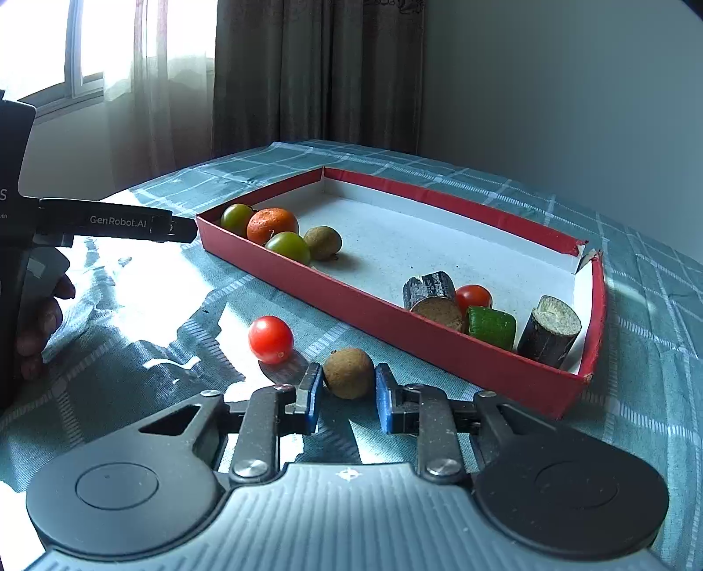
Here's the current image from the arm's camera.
Locate any box wall and estimate the distance from the camera (cm).

x=395, y=325, 17.7 cm

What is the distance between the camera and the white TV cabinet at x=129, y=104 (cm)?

Not found.

What's the range from the camera to the loose brown fruit at x=349, y=373 (cm)?

13.4 cm.

